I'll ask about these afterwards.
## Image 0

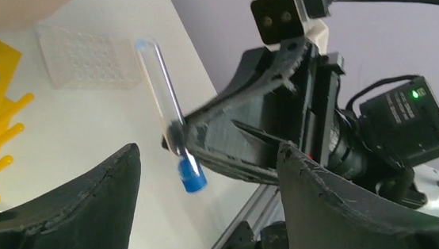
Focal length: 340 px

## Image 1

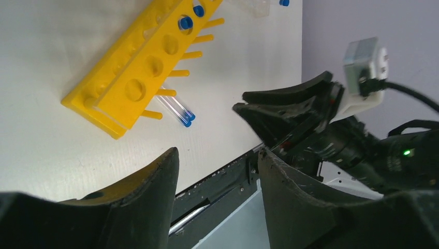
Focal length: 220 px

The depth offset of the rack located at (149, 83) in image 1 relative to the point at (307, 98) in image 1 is -4.7 cm.
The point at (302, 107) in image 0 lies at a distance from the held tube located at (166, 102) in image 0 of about 9.8 cm.
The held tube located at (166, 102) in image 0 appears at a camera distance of 17.0 cm.
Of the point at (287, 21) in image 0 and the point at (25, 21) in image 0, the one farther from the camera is the point at (25, 21) in image 0.
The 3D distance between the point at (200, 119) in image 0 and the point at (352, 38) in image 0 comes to 60.7 cm.
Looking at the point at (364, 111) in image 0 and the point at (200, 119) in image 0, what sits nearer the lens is the point at (200, 119) in image 0.
